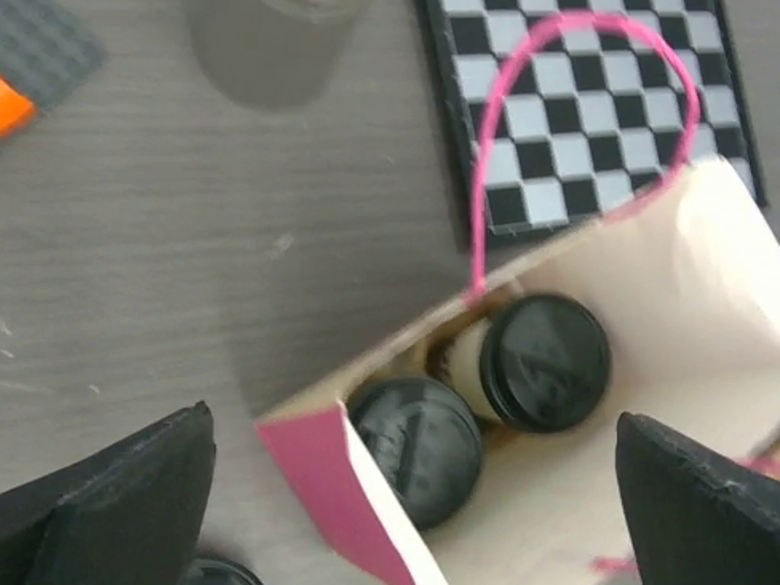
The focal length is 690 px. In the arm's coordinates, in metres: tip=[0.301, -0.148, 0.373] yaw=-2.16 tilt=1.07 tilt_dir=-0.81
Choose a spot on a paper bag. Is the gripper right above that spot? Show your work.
Paper bag: pixel (676, 270)
Going straight down, the gripper lands at: (229, 445)
Error right in the picture ≈ 0.198 m
Error up in the picture ≈ 0.089 m
Picture right, in the arm's axes = (cos(yaw), sin(yaw)) = (cos(-2.16), sin(-2.16)) = (-0.556, -0.831)
Picture up, in the arm's axes = (-sin(yaw), cos(yaw)) = (0.831, -0.556)
Move = error right × picture right + error up × picture up = 0.198 × (-0.556, -0.831) + 0.089 × (0.831, -0.556) = (-0.036, -0.214) m
Goal = tip + move = (0.301, -0.148) + (-0.036, -0.214) = (0.265, -0.362) m
Length of the move = √((-0.036)² + (-0.214)²) = 0.217 m
Lined up (within 0.02 m)? 0.217 ≥ 0.02, so no
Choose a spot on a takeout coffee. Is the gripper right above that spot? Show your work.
Takeout coffee: pixel (521, 363)
Going straight down, the gripper lands at: (229, 445)
Error right in the picture ≈ 0.154 m
Error up in the picture ≈ 0.049 m
Picture right, in the arm's axes = (cos(yaw), sin(yaw)) = (cos(-2.16), sin(-2.16)) = (-0.556, -0.831)
Picture up, in the arm's axes = (-sin(yaw), cos(yaw)) = (0.831, -0.556)
Move = error right × picture right + error up × picture up = 0.154 × (-0.556, -0.831) + 0.049 × (0.831, -0.556) = (-0.045, -0.155) m
Goal = tip + move = (0.301, -0.148) + (-0.045, -0.155) = (0.256, -0.303) m
Length of the move = √((-0.045)² + (-0.155)²) = 0.161 m
Lined up (within 0.02 m)? 0.161 ≥ 0.02, so no
